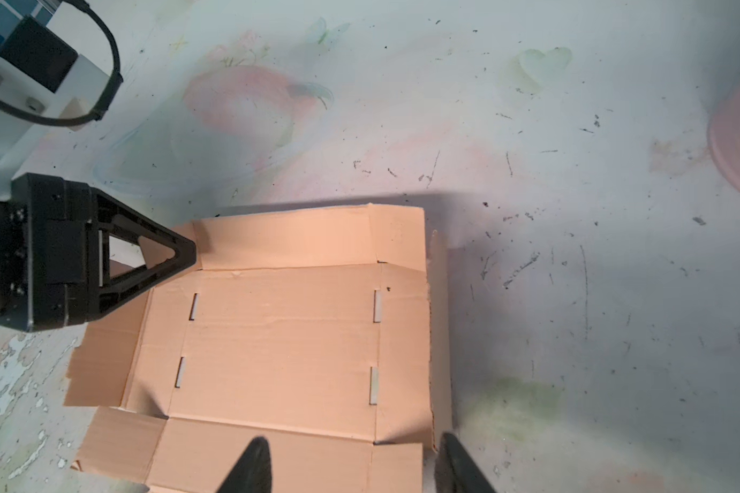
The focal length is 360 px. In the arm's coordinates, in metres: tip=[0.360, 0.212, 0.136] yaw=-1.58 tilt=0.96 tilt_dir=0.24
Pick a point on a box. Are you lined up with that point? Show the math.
Box: pixel (289, 344)
Spot straight below the gripper: (417, 443)
Error right in the image ≈ -0.081 m
Error up in the image ≈ 0.055 m
Image right, in the arm's axes = (cos(yaw), sin(yaw)) = (cos(-1.58), sin(-1.58)) = (-0.009, -1.000)
Image up, in the arm's axes = (-sin(yaw), cos(yaw)) = (1.000, -0.009)
Move = error right · image right + error up · image up = -0.081 · (-0.009, -1.000) + 0.055 · (1.000, -0.009) = (0.056, 0.081) m
Target = tip + move = (0.360, 0.212) + (0.056, 0.081) = (0.416, 0.293) m
Length of the move = √(0.056² + 0.081²) = 0.098 m
Lined up (within 0.02 m)? 0.098 ≥ 0.02, so no
